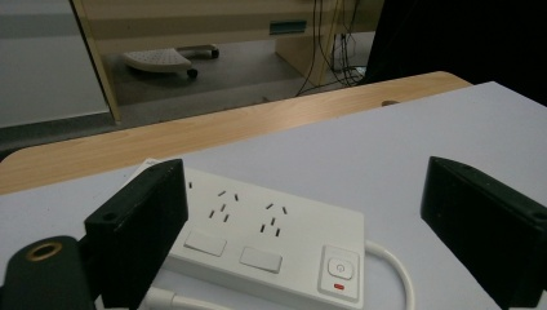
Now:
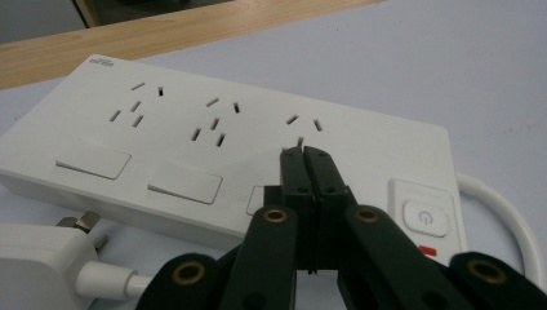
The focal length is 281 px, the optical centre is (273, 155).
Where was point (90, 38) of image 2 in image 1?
[135, 135]
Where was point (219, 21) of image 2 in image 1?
[226, 125]
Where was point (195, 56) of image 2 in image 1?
[209, 155]
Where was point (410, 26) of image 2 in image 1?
[358, 136]
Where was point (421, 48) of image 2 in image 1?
[363, 153]
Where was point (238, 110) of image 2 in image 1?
[237, 199]
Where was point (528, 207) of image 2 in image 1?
[416, 265]
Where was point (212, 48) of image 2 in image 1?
[221, 149]
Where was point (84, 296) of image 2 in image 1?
[148, 307]
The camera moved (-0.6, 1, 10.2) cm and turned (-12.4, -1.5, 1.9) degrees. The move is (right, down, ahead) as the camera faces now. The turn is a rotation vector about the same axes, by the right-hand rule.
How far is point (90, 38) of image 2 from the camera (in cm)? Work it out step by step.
In image 1: (135, 135)
Lens distortion: small
Corrected for the turn = (135, 135) rotated by (12.4, 1.5, -1.9) degrees = (137, 77)
Disparity in x = 137 − 90 = 47 px
Pixels from centre = 137 − 273 = -136 px
Depth = (focal length × move right − pixels from centre × move ahead) ÷ disparity = (281 × (-0.6) − (-136) × 10.2) ÷ 47 = (-168.6 − (-1387.2)) ÷ 47 = 1218.6 ÷ 47 = 25.9 cm
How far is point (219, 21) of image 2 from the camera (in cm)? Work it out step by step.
In image 1: (226, 125)
Lens distortion: small
Corrected for the turn = (226, 125) rotated by (12.4, 1.5, -1.9) degrees = (229, 63)
Disparity in y = 63 − 21 = 42 px
Pixels from centre = 63 − 155 = -92 px
Depth = (focal length × move down − pixels from centre × move ahead) ÷ disparity = (281 × 1 − (-92) × 10.2) ÷ 42 = (281 − (-938.4)) ÷ 42 = 1219.4 ÷ 42 = 29.0 cm
